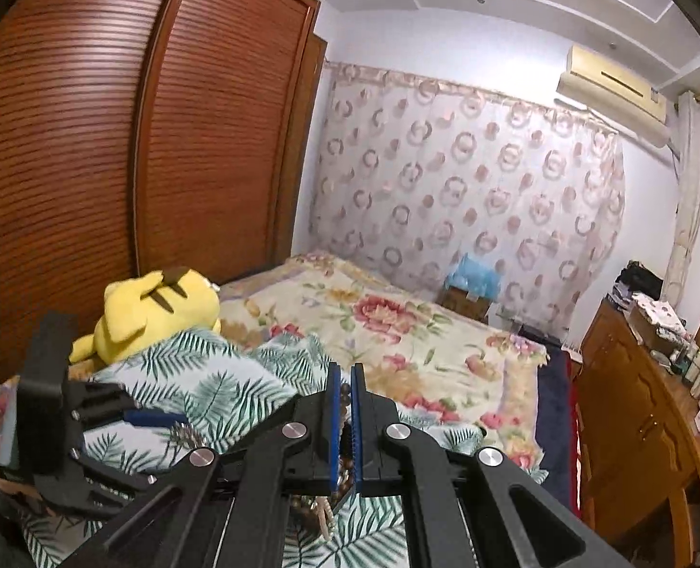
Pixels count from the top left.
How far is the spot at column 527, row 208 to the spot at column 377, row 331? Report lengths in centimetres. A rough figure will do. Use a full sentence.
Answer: A string stretched from the spot at column 527, row 208 to the spot at column 377, row 331 would measure 138 cm.
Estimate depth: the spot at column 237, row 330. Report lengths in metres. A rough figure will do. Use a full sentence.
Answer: In this image, the depth of the spot at column 237, row 330 is roughly 0.91 m.
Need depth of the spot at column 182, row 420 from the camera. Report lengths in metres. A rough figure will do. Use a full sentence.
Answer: Seen from the camera, the spot at column 182, row 420 lies at a depth of 0.21 m.
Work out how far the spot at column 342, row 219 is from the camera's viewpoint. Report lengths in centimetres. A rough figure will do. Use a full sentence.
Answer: Relative to the camera, the spot at column 342, row 219 sits at a depth of 230 cm.
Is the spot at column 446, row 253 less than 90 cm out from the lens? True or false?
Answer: False
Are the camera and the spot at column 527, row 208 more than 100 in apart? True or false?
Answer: False
